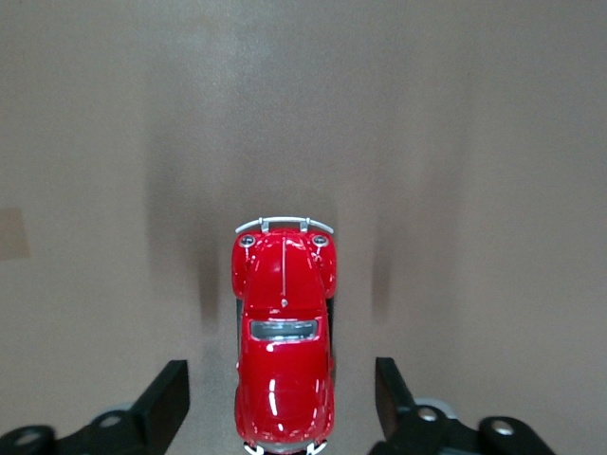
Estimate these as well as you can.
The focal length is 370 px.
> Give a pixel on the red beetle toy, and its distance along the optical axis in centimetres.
column 283, row 342, 14 cm
